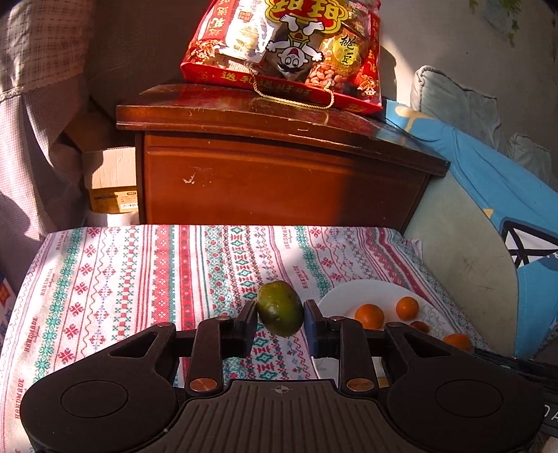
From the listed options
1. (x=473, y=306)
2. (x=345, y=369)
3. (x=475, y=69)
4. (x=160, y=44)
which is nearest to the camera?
(x=345, y=369)

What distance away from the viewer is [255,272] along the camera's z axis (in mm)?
312

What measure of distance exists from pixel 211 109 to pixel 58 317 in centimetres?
27.8

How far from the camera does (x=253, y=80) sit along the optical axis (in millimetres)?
453

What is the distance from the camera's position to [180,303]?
0.255 metres

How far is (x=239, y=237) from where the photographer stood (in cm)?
35.3

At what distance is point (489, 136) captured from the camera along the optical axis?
0.646 m

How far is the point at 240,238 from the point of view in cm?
35.3

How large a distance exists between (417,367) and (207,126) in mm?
292

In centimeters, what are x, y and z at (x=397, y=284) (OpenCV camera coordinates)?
(17.1, 8.2, 35.2)

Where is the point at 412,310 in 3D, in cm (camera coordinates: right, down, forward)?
(16.1, 10.0, 28.4)

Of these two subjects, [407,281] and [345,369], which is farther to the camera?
[407,281]

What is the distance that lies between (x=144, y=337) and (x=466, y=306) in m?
0.425

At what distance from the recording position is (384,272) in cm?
36.9

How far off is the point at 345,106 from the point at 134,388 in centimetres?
57.0

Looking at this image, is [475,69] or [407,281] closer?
[407,281]

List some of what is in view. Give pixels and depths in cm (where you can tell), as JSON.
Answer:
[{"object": "red snack bag", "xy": [285, 52], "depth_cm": 41.4}, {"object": "cardboard box", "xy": [112, 184], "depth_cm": 41.4}, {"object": "dark wooden cabinet", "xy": [275, 173], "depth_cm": 34.9}, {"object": "checked curtain", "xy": [31, 137]}, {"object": "plate", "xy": [339, 300], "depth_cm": 29.3}, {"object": "green citrus fruit", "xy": [280, 307], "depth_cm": 13.9}]

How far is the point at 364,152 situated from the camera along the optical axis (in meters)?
0.338
